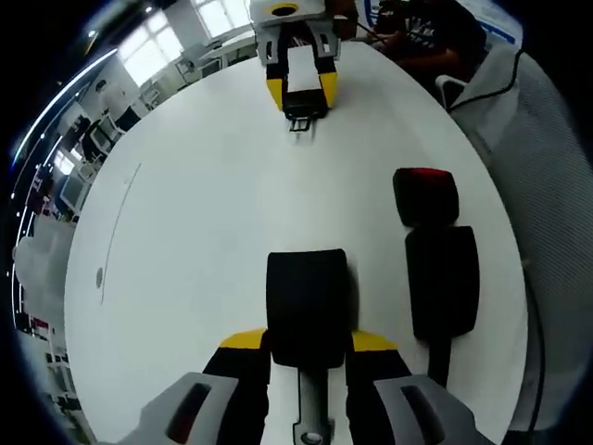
### please estimate depth for point (384, 261)
Report lengths in m.
0.14 m

### What is the depth value of point (222, 208) (m)?
0.18 m

### Quick one: point (436, 378) nearer the lens than point (468, 203)? Return a boolean.
True

